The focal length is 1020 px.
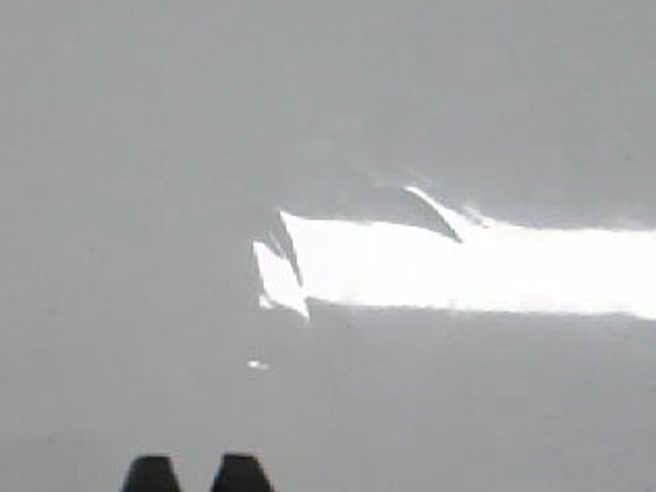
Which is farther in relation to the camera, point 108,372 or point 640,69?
point 640,69

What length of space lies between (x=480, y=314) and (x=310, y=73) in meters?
0.054

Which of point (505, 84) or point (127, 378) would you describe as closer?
point (127, 378)

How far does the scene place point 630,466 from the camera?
0.182 m

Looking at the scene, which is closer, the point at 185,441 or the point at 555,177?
the point at 185,441

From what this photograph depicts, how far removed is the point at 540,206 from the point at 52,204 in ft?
0.294

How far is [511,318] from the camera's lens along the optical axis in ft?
0.617

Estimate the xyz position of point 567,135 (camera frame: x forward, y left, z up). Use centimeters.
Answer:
(19.9, -4.4, 2.1)

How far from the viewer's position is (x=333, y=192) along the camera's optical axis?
0.190 meters

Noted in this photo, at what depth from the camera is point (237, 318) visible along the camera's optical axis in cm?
18.1

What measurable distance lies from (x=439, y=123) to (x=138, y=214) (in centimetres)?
5.9

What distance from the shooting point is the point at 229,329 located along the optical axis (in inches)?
7.10

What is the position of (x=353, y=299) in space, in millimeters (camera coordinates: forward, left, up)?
(185, -5, -10)

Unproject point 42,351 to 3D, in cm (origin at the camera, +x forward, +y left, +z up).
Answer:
(17.5, 5.0, -1.9)

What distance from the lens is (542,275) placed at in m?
0.192

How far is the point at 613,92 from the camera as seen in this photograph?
0.666 ft

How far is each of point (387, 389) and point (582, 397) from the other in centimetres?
3.3

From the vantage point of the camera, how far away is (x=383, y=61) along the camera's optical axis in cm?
19.7

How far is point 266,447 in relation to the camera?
0.176 meters

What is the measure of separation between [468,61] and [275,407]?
76mm

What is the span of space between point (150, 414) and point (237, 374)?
1.7cm
